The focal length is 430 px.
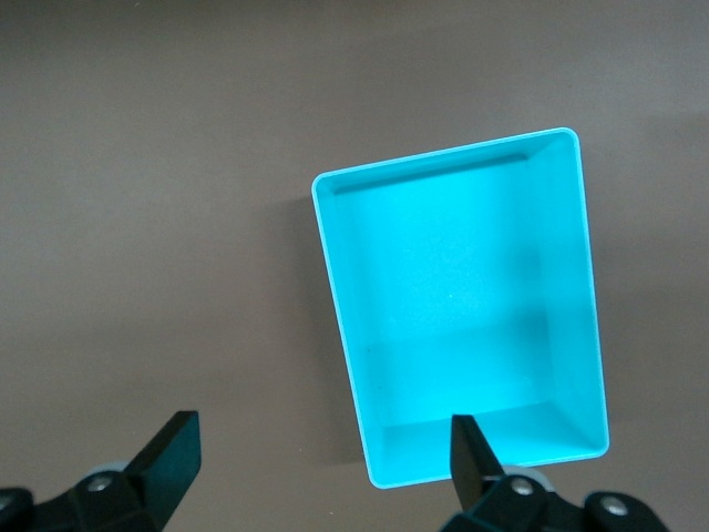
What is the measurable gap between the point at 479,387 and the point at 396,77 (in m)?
0.373

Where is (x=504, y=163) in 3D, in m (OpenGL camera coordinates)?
(0.165, 0.117, -0.480)

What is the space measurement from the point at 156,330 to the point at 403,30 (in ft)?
1.484

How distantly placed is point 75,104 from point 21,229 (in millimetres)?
165

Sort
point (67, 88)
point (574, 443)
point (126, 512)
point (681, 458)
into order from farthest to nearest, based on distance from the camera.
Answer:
point (681, 458), point (67, 88), point (574, 443), point (126, 512)

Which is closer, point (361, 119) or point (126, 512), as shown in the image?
point (126, 512)

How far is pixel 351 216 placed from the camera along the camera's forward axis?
49.5 centimetres

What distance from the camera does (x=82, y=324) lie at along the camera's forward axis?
20.65 inches

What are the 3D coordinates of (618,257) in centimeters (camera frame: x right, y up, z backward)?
(30.1, 1.2, -49.1)

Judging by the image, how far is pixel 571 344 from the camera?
0.454 m

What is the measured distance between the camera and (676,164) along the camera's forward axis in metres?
0.475

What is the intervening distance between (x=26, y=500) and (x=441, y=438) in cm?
44.0

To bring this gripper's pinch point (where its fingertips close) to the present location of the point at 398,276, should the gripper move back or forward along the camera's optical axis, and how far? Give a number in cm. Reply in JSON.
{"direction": "forward", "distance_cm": 33.8}

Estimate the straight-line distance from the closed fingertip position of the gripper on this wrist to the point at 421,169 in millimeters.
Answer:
352

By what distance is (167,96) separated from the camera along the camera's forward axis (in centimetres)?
48.5

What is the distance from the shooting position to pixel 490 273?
1.632 feet

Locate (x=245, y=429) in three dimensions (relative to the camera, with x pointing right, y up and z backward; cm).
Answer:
(-14.0, -20.3, -53.5)

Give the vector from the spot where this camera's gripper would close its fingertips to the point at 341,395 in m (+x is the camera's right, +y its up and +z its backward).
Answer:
(-0.008, -0.096, -0.361)

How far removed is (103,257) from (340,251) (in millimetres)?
289

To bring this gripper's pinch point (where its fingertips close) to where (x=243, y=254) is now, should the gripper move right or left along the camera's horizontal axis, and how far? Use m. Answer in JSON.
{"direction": "left", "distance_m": 0.124}

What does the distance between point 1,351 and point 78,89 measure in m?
0.338

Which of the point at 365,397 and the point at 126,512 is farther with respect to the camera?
the point at 365,397

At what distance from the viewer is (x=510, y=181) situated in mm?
483

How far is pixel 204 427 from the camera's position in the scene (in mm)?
536

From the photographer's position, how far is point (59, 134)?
495 mm

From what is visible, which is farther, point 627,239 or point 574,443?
point 627,239

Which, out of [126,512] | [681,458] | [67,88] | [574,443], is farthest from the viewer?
[681,458]
